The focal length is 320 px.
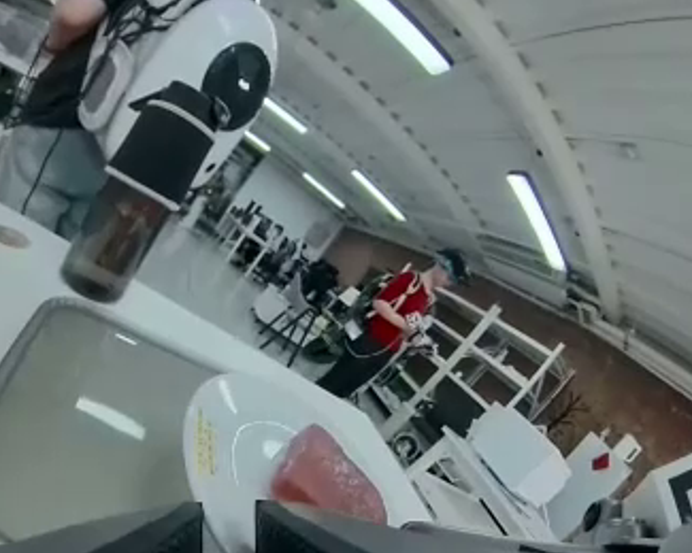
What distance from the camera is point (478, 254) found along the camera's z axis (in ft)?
16.421

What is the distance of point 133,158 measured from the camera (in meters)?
0.265

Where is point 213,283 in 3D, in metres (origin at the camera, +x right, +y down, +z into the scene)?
(-1.546, 0.058, 3.631)

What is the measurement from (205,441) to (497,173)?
392.6cm

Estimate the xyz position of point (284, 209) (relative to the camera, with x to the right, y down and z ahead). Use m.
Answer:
(-0.992, -1.145, 5.428)

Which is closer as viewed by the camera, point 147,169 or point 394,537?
point 394,537

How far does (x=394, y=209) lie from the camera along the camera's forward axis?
5384mm

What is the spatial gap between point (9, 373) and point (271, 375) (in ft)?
1.261

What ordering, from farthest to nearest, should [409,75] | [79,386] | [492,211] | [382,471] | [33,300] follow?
1. [492,211]
2. [409,75]
3. [382,471]
4. [33,300]
5. [79,386]

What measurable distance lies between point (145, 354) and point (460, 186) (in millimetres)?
4488

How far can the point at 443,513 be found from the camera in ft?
3.833

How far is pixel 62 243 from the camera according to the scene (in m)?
0.336

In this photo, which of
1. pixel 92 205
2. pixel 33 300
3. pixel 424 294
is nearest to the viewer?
pixel 33 300

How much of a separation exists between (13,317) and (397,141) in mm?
4176

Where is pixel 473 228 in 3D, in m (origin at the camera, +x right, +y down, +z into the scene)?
(1.765, -0.674, 4.672)

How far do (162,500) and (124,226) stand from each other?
0.265 meters

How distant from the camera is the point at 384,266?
5.423 m

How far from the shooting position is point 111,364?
218 mm

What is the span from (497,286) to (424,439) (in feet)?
8.392

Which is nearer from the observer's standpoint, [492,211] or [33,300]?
[33,300]

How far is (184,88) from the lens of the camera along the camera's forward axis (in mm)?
280

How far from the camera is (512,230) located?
426.4 cm

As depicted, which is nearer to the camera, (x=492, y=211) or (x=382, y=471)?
(x=382, y=471)
